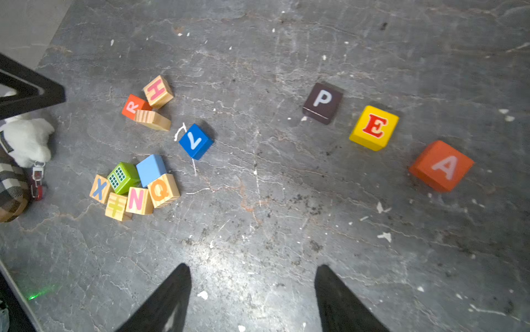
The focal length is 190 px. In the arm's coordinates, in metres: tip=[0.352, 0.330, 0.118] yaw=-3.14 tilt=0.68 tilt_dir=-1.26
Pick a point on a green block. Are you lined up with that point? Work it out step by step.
Green block: at (124, 178)
Going straight down, the gripper lands at: (280, 236)
Error right in the picture ~ -0.193 m
Error up in the picture ~ 0.059 m
Picture right, in the arm's axes = (cos(yaw), sin(yaw)) = (cos(-3.14), sin(-3.14)) = (-1.000, -0.002)
Picture up, in the arm's axes = (-sin(yaw), cos(yaw)) = (0.002, -1.000)
Move = error right * picture right + error up * picture up = -0.193 * (-1.000, -0.002) + 0.059 * (0.002, -1.000) = (0.193, -0.059) m
Target = tip + move = (0.352, 0.330) + (0.193, -0.059) = (0.545, 0.271) m
Distance to move = sqrt(0.193**2 + (-0.059)**2) = 0.202 m
Lined up (within 0.02 m)? 0.202 >= 0.02, so no
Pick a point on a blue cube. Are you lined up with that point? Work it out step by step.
Blue cube: at (196, 142)
Going straight down, the gripper lands at: (280, 236)
Error right in the picture ~ -0.096 m
Error up in the picture ~ 0.097 m
Picture right, in the arm's axes = (cos(yaw), sin(yaw)) = (cos(-3.14), sin(-3.14)) = (-1.000, -0.002)
Picture up, in the arm's axes = (-sin(yaw), cos(yaw)) = (0.002, -1.000)
Move = error right * picture right + error up * picture up = -0.096 * (-1.000, -0.002) + 0.097 * (0.002, -1.000) = (0.096, -0.097) m
Target = tip + move = (0.352, 0.330) + (0.096, -0.097) = (0.448, 0.233) m
Distance to move = sqrt(0.096**2 + (-0.097)**2) = 0.136 m
Lined up (within 0.02 m)? 0.136 >= 0.02, so no
